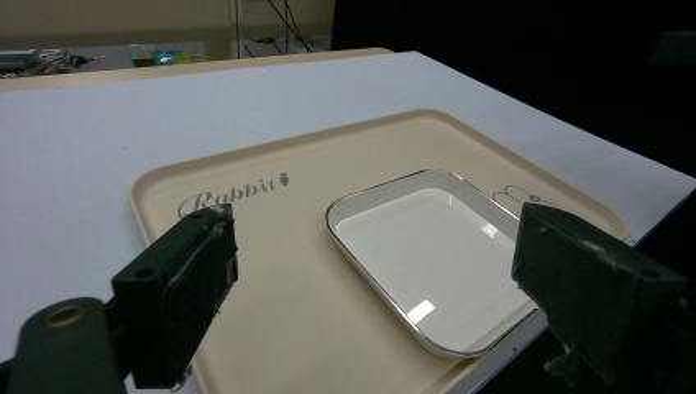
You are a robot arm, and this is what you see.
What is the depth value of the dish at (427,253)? 28.7 cm
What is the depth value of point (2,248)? 24.3 cm
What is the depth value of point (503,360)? 21.4 cm
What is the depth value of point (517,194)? 36.7 cm
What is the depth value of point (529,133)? 47.5 cm
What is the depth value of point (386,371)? 20.8 cm
